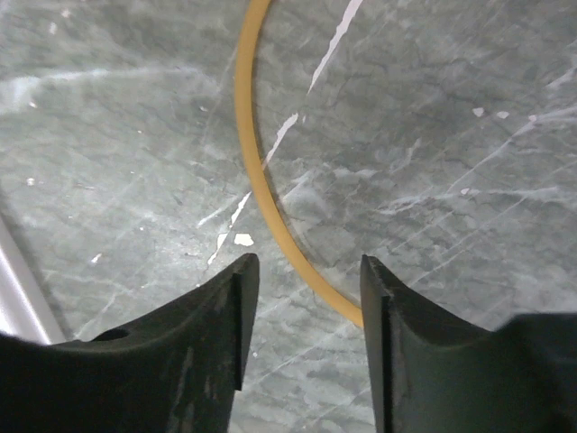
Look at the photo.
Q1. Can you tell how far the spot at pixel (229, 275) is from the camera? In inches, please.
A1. About 4.6 inches.

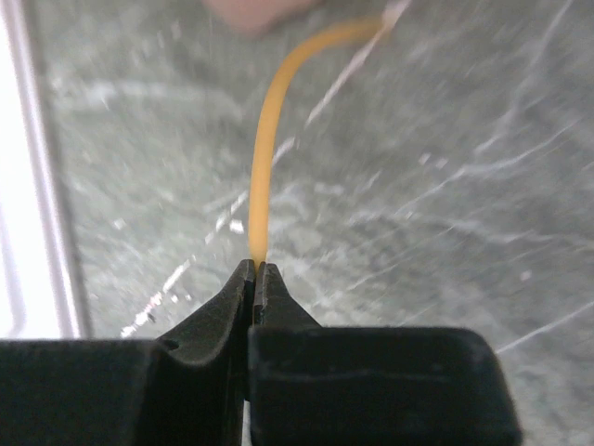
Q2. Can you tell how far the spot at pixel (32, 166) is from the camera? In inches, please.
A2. About 9.3 inches.

